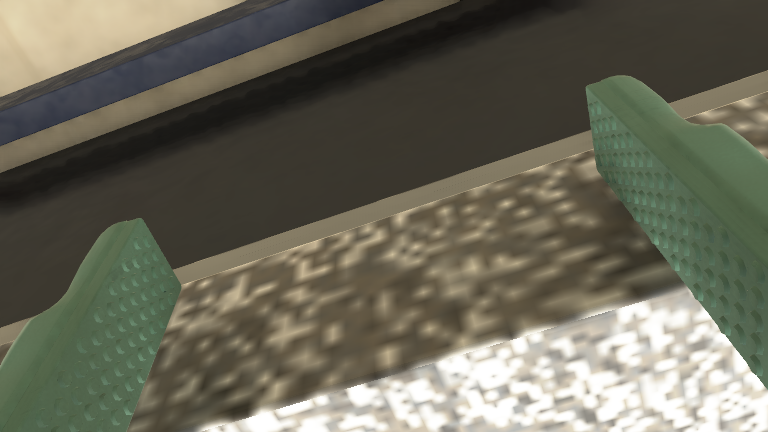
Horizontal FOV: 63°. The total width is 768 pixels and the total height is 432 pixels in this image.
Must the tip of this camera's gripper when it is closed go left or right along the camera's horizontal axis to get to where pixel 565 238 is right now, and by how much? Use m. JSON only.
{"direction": "right", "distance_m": 0.044}

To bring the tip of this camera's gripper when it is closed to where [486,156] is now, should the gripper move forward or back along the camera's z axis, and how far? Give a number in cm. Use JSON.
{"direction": "forward", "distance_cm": 34.5}

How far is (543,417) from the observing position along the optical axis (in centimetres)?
13.0

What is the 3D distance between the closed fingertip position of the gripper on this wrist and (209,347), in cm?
5.3

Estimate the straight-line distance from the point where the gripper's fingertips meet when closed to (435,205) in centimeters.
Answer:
2.8

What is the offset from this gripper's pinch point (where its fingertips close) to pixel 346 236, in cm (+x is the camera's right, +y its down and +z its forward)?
(-0.7, 1.1, 2.4)

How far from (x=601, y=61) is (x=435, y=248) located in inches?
18.75

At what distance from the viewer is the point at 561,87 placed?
54.8 centimetres

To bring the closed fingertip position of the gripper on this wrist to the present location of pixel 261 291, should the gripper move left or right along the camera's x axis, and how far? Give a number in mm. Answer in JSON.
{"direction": "left", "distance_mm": 28}

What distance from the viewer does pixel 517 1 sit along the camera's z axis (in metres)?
0.809

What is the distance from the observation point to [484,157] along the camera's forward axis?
49.0cm

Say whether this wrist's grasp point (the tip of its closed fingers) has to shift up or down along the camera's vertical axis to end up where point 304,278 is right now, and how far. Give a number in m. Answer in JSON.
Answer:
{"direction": "down", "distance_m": 0.021}

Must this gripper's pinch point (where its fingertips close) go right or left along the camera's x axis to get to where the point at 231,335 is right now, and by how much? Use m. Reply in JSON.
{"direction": "left", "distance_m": 0.033}

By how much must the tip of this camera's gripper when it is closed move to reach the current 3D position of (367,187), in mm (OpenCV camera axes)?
(-10, -19, 371)

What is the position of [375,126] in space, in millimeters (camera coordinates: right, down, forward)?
(-9, -90, 622)

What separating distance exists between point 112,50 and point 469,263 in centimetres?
92.5

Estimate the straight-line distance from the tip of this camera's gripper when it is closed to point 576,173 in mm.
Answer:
54

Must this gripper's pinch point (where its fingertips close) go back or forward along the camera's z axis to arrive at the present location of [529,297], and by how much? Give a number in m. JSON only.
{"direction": "back", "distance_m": 0.021}

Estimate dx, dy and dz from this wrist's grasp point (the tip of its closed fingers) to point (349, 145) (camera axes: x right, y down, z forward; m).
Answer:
(-0.030, -0.063, 0.458)

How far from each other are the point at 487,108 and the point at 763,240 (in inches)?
19.59
